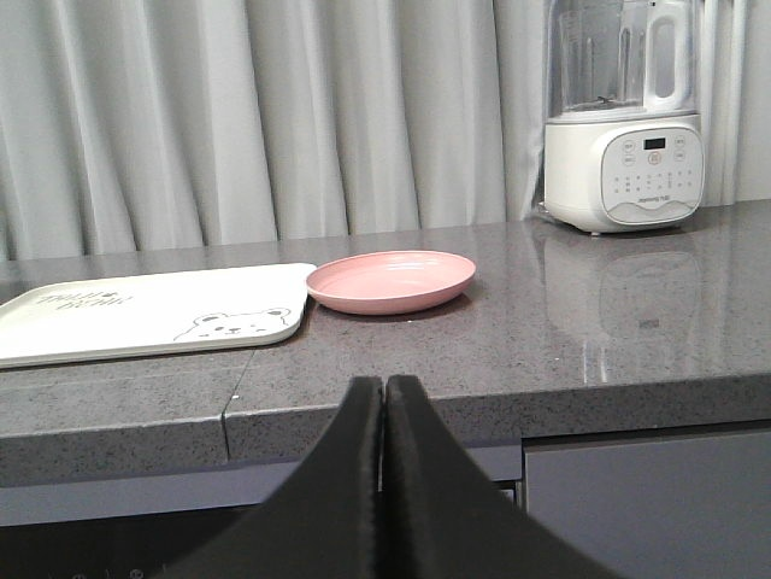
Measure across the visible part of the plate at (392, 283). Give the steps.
Physical span ≈ 19.3 cm
Edge pixels: (306, 283), (470, 283)
Span in pixels = 470 − 306 = 164 px
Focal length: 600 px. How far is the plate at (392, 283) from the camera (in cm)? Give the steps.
Distance = focal length × physical span ÷ span in pixels = 600 × 19.3 ÷ 164 = 70.6 cm
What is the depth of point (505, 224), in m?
1.037
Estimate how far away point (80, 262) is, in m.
1.019
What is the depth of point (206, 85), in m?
1.005
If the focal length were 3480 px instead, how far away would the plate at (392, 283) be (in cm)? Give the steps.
Distance = focal length × physical span ÷ span in pixels = 3480 × 19.3 ÷ 164 = 409.5 cm
